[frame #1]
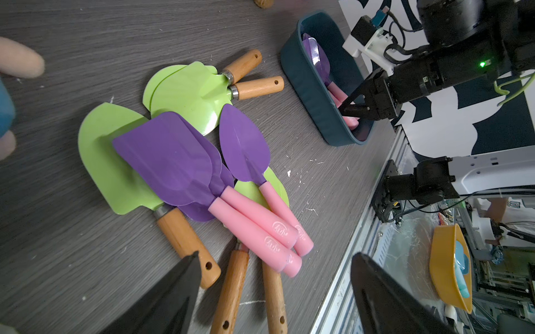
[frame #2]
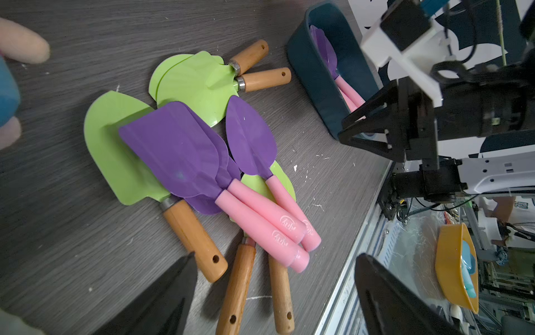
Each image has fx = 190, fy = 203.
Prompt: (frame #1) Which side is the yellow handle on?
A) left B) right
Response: A) left

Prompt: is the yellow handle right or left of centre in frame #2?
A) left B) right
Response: A) left

